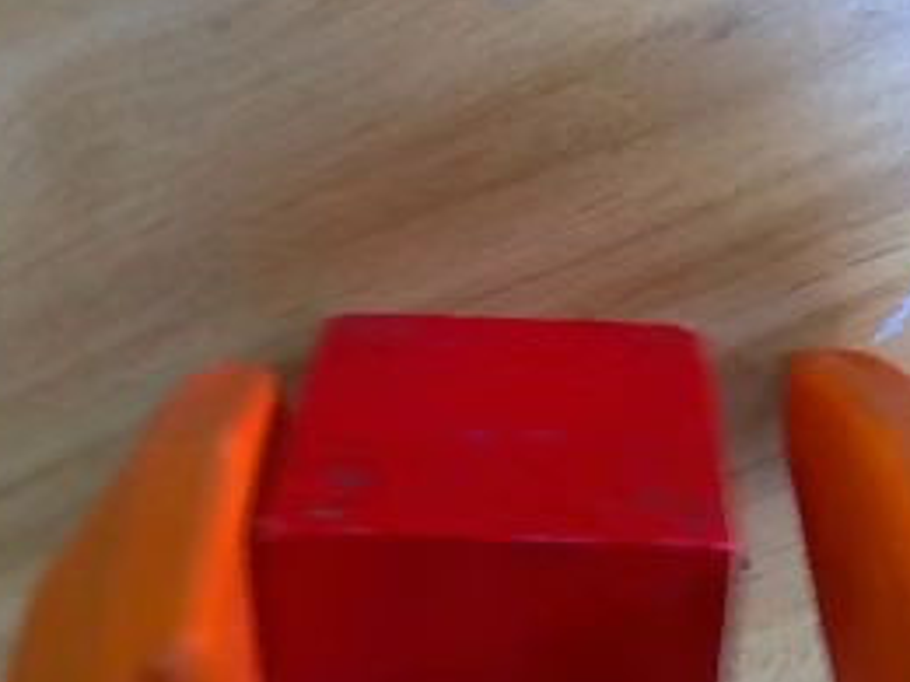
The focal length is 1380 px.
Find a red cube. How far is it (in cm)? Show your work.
Pixel: (491, 519)
Edge pixels: (253, 531), (735, 551)
Apparent span = sqrt((735 - 253)^2 + (551 - 531)^2) = 482 px
True span: about 4.0 cm
Distance from the camera = focal length * true span / apparent span = 1380 * 4.0 / 482 = 11.5 cm
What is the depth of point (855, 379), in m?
0.14
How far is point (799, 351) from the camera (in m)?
0.15
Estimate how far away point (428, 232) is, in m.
0.14
